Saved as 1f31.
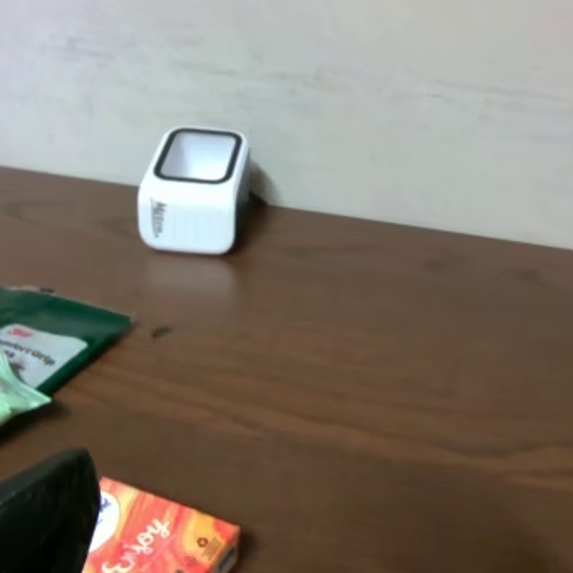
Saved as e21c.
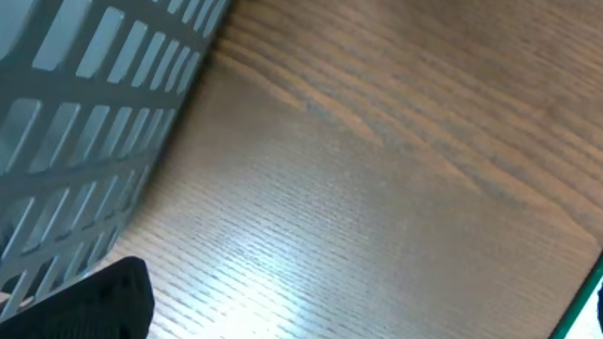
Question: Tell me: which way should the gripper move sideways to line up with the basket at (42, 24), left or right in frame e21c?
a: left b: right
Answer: a

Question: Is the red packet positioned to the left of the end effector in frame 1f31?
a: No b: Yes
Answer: b

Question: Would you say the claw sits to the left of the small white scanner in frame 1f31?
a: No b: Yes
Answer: a

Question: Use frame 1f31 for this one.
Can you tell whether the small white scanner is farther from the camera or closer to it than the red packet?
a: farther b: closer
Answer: a

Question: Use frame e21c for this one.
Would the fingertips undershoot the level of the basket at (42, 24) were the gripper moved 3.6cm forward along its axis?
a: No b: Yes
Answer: b

